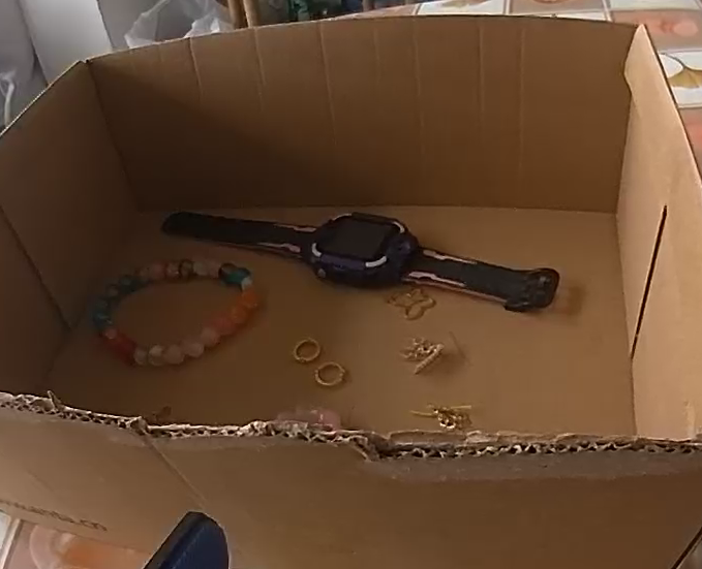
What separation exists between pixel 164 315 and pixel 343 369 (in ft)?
0.324

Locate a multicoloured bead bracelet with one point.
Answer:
(179,313)

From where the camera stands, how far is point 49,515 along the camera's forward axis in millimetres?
200

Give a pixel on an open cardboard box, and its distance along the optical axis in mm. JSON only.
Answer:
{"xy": [365, 504], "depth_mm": 126}

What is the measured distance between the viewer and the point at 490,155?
10.98 inches

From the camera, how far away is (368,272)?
10.74 inches

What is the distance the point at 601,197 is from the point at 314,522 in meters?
0.209

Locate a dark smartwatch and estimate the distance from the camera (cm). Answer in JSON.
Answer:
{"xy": [365, 256], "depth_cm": 27.6}

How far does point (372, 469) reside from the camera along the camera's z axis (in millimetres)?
112

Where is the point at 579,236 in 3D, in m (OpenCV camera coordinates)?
(0.103, -0.023, 0.274)

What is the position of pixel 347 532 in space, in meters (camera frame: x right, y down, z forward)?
(-0.002, 0.058, 0.141)

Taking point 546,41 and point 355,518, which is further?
point 546,41

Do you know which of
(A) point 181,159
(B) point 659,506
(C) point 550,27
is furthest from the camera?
(A) point 181,159

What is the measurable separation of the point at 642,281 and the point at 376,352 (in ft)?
0.350

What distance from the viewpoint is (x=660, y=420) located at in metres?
0.163

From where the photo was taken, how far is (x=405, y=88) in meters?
0.269

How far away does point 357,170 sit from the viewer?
1.000ft

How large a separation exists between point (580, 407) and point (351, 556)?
10.5 cm

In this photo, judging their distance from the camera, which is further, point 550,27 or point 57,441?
point 550,27

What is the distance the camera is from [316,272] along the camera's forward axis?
0.939ft
